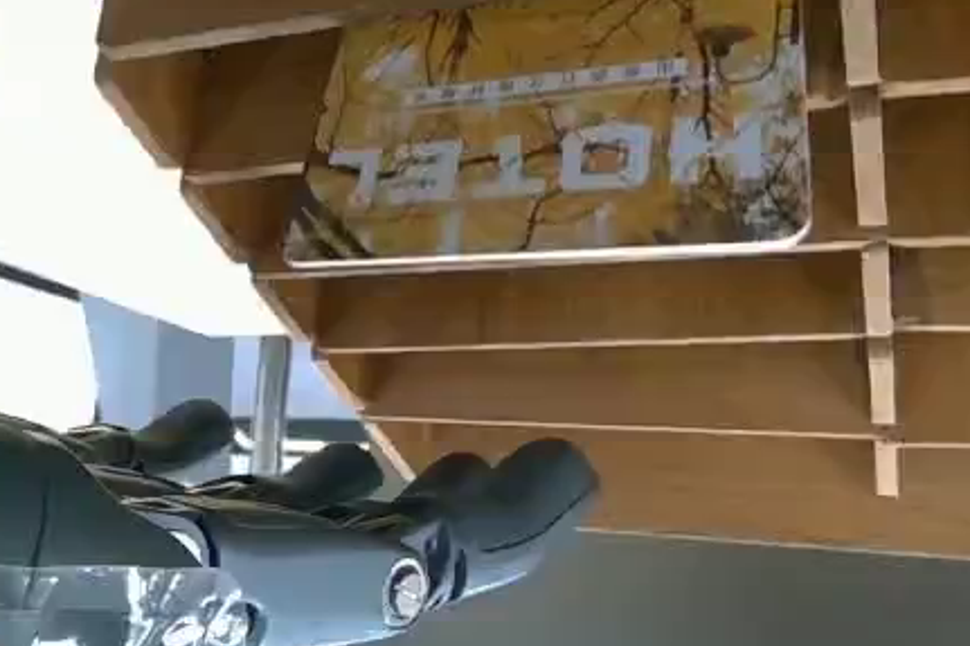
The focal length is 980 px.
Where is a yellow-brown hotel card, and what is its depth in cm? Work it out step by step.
Position in the image: (566, 120)
Edges: (317, 129), (802, 98)
Span in the image = √((802 - 317)² + (129 - 98)²) = 486 px
Real span ≈ 5.1 cm
Distance = focal length · real span / span in the image = 980 · 5.1 / 486 = 10.3 cm
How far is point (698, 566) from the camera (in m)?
0.31
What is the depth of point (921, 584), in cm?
28.5
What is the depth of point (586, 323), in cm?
16.9
